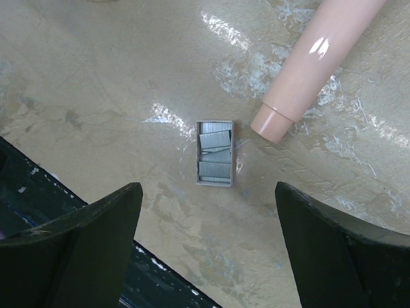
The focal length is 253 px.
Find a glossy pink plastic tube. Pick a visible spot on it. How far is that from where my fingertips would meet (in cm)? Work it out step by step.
Where the fingertips would meet: at (207, 188), depth ≈ 14.9 cm
Glossy pink plastic tube: at (314, 64), depth ≈ 16.2 cm
Ahead = object depth - fingertip depth = 16.2 - 14.9 = 1.3 cm
Right of the fingertips ≈ 6.9 cm
Down from the fingertips ≈ -7.8 cm
Straight-line distance = √(ahead² + right² + down²) = √(1.3² + 6.9² + (-7.8)²) = 10.5 cm
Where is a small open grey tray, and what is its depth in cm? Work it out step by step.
Pixel: (213, 183)
Edges: (215, 120), (215, 186)
Size in pixels = 186 - 120 = 66 px
Physical size ≈ 5.3 cm
Distance from the camera = focal length · physical size / size in pixels = 253 · 5.3 / 66 = 20.3 cm
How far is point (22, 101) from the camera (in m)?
0.264
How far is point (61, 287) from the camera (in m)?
0.070
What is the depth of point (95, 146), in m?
0.250
